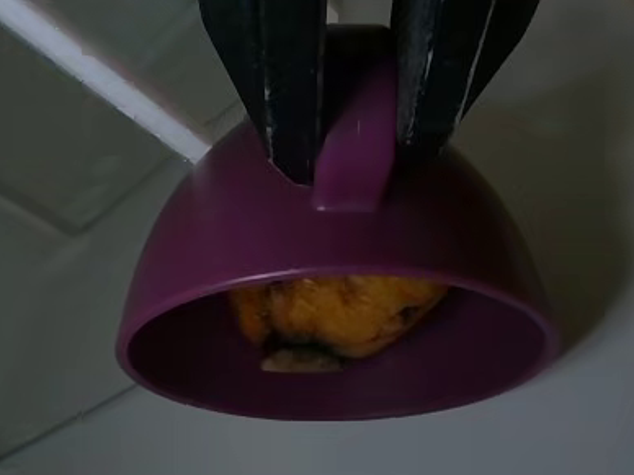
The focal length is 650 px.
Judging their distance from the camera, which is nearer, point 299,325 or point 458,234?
point 458,234

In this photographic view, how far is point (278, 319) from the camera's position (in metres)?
0.153

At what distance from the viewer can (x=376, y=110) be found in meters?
0.086

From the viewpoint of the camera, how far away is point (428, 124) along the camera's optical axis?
0.272 feet

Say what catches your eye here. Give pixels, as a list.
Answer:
- small purple bowl (242,214)

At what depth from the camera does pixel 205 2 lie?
0.234 ft

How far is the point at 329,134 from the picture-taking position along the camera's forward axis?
85 millimetres

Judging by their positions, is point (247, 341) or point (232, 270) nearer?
point (232, 270)

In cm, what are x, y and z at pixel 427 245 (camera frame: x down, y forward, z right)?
(0.1, 9.3, 1.6)

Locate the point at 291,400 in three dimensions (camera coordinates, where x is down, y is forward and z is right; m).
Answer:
(0.042, 0.167, -0.007)

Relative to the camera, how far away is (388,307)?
14.5cm

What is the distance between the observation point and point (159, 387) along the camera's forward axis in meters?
0.156

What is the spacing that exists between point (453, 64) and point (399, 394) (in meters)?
0.102

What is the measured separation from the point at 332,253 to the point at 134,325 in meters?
0.042

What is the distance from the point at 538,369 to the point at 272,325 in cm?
6.1

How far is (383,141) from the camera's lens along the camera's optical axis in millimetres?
86

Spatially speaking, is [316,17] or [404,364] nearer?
[316,17]

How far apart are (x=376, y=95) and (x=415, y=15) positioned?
0.56 inches
